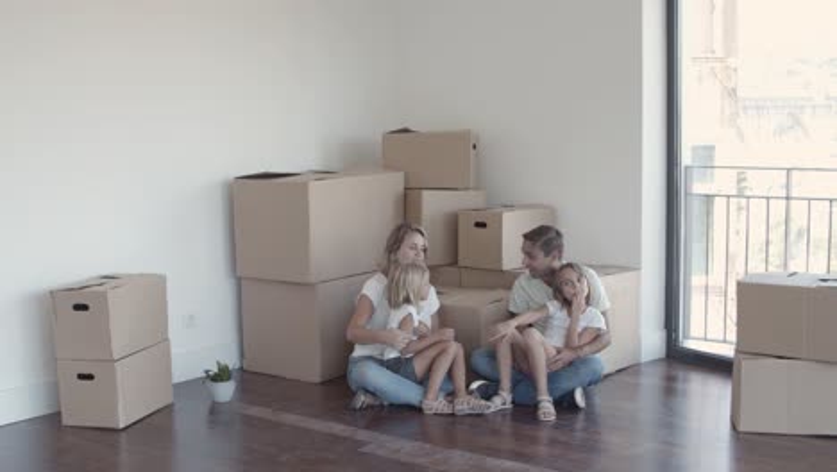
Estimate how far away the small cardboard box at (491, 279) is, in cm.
541.8
